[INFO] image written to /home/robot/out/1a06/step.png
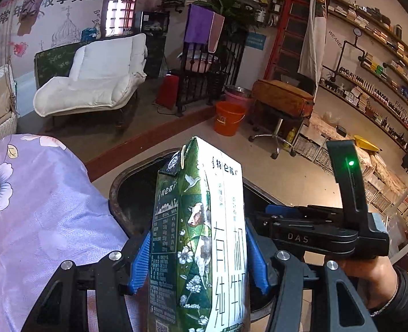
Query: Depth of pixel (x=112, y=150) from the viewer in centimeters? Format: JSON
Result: {"estimate_cm": 100.1}
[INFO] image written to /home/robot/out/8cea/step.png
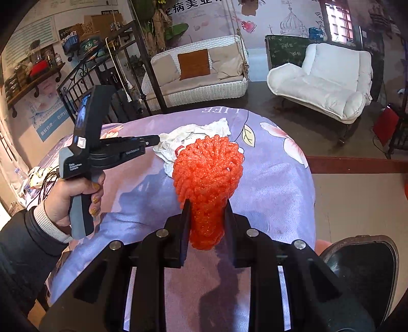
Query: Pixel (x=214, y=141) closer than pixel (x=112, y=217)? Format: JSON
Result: {"estimate": true}
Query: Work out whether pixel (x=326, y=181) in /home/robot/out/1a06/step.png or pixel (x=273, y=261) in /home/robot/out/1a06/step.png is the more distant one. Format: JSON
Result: {"estimate": "pixel (x=326, y=181) in /home/robot/out/1a06/step.png"}
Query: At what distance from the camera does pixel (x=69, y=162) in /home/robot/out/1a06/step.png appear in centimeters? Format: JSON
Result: {"estimate_cm": 22.2}
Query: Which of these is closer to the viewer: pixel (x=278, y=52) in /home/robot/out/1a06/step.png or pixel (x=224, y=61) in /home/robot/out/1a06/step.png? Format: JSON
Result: {"estimate": "pixel (x=278, y=52) in /home/robot/out/1a06/step.png"}
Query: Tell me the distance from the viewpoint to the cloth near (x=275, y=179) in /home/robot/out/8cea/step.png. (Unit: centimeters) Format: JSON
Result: {"estimate_cm": 21.7}
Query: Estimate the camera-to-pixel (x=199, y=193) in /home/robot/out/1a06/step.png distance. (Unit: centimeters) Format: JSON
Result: {"estimate_cm": 9.2}
